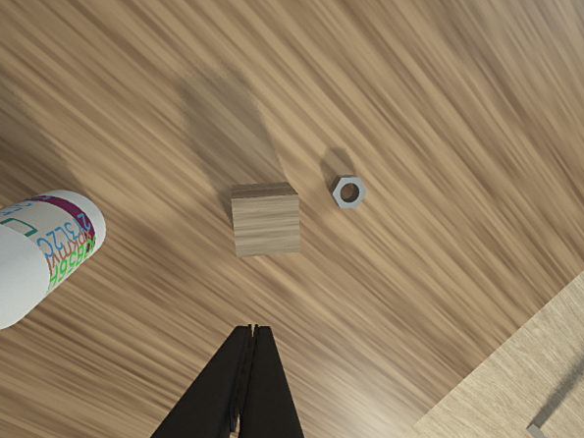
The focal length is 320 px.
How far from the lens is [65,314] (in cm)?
20.2

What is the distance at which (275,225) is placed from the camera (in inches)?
6.62

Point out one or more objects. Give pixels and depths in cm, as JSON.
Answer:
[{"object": "block", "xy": [265, 219], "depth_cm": 16.6}, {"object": "nut", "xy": [354, 195], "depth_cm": 20.5}, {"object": "bottle", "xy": [30, 253], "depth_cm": 12.5}]

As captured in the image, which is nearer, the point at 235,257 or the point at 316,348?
the point at 235,257

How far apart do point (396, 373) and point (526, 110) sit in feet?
0.71

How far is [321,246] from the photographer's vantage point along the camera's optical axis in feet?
0.71

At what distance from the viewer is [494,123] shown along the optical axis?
212 millimetres

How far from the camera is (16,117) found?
0.548 feet

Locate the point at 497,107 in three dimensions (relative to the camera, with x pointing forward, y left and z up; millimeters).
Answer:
(209, -134, 72)

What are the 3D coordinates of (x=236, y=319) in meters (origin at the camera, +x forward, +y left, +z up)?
(0.222, 0.039, -0.070)

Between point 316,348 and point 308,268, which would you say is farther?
point 316,348

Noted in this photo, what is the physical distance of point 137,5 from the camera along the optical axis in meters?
0.16

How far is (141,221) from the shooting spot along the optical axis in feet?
0.63

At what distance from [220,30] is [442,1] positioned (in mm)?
128

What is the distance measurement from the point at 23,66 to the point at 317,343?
9.59 inches

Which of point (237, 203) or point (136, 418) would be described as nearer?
point (237, 203)

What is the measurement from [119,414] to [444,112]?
0.30m

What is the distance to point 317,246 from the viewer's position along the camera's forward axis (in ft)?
0.71
